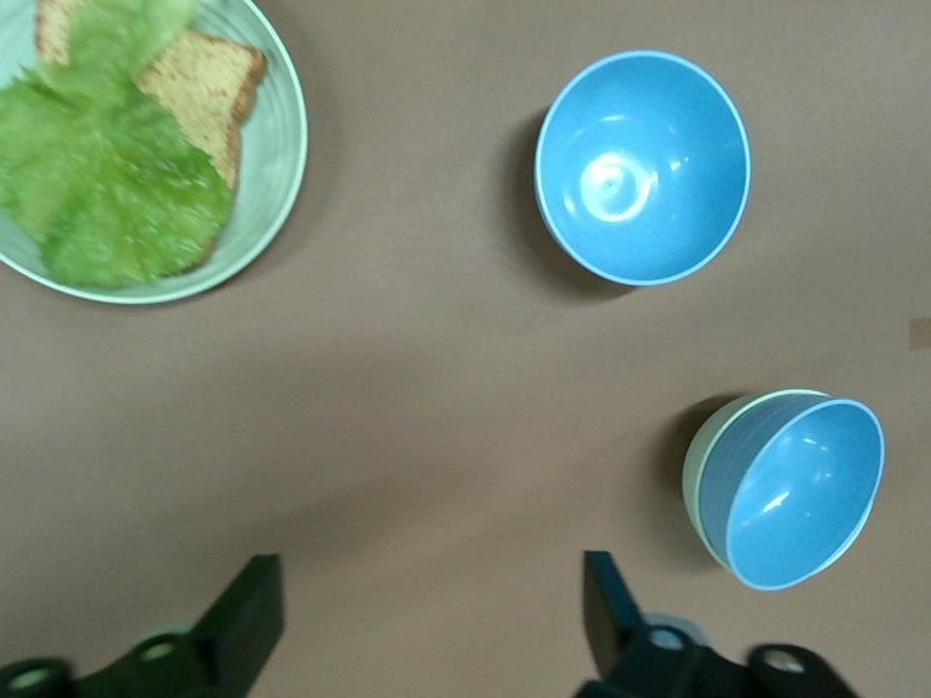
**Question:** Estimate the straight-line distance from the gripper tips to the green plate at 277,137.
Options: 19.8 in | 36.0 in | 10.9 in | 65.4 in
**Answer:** 10.9 in

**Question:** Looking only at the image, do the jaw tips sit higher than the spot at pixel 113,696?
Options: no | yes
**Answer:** yes

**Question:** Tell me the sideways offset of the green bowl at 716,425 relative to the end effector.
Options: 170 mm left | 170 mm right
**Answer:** 170 mm right

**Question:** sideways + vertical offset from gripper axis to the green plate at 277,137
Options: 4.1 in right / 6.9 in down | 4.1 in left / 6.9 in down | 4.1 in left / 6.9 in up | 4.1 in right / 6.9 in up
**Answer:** 4.1 in left / 6.9 in up

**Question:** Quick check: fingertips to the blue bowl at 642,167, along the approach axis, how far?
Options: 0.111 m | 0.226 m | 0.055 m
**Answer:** 0.226 m

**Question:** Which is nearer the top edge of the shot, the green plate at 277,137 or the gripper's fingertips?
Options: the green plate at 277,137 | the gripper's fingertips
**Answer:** the green plate at 277,137

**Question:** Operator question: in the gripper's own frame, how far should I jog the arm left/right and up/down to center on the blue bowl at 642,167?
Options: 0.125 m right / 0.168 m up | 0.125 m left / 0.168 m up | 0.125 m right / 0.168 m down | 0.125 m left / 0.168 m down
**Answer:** 0.125 m right / 0.168 m up

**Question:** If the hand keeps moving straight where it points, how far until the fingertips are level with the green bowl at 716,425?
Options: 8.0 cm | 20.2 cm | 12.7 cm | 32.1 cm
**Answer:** 20.2 cm

